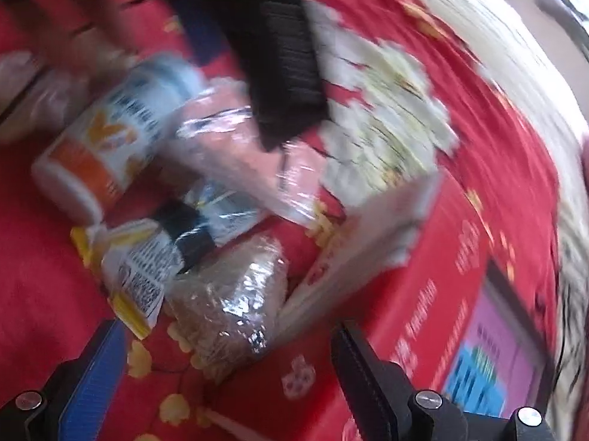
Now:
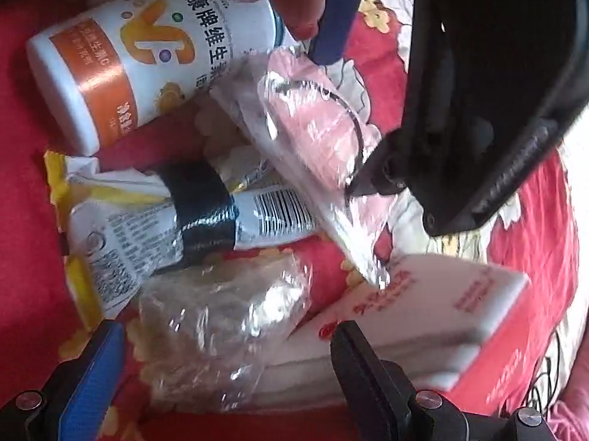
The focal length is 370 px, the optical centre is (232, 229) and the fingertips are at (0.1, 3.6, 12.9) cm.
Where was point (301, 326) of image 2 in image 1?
[294, 285]
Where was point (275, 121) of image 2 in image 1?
[205, 152]
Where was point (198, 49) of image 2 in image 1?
[137, 129]
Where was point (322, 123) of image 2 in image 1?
[246, 134]
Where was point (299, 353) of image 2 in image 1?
[296, 298]
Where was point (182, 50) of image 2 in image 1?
[128, 134]
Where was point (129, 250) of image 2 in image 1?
[147, 267]
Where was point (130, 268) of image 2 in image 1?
[152, 279]
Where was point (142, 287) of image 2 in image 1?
[165, 290]
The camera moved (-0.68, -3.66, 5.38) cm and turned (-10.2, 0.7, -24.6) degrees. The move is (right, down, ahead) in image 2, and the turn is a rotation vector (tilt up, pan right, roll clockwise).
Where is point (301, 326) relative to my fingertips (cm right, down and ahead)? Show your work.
Same point in image 1: (294, 285)
Lens distortion: small
Corrected for the turn = (294, 285) rotated by (10.2, -0.7, 24.6) degrees = (274, 240)
Disparity in y = 240 − 326 = -86 px
Pixels from centre = 240 − 229 = 11 px
Depth = (focal length × move down − pixels from centre × move ahead) ÷ disparity = (370 × (-3.66) − 11 × 5.38) ÷ (-86) = (-1354.2 − 59.18) ÷ (-86) = -1413.38 ÷ (-86) = 16.4 cm
Right of the camera ≈ 3.2 cm
Down from the camera ≈ 4.5 cm
Offset = (right, down, depth) − fingertips = (3.2, 4.5, 16.4) − (0.1, 3.6, 12.9) = (3.1, 0.9, 3.5) cm
Would closing now pinch that exact spot? no
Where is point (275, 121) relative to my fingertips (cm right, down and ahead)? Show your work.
Same point in image 1: (205, 152)
Lens distortion: small
Corrected for the turn = (205, 152) rotated by (10.2, -0.7, 24.6) degrees = (250, 76)
Disparity in y = 76 − 121 = -45 px
Pixels from centre = 76 − 229 = -153 px
Depth = (focal length × move down − pixels from centre × move ahead) ÷ disparity = (370 × (-3.66) − (-153) × 5.38) ÷ (-45) = (-1354.2 − (-823.14)) ÷ (-45) = -531.06 ÷ (-45) = 11.8 cm
Right of the camera = (x − centre x) × depth ÷ focal length = (275 − 232) × 11.8 ÷ 370 = 1.4 cm
Down from the camera = (y − centre y) × depth ÷ focal length = (121 − 229) × 11.8 ÷ 370 = -3.4 cm
Offset = (right, down, depth) − fingertips = (1.4, -3.4, 11.8) − (0.1, 3.6, 12.9) = (1.3, -7.0, -1.1) cm
Would closing now pinch that exact spot? no
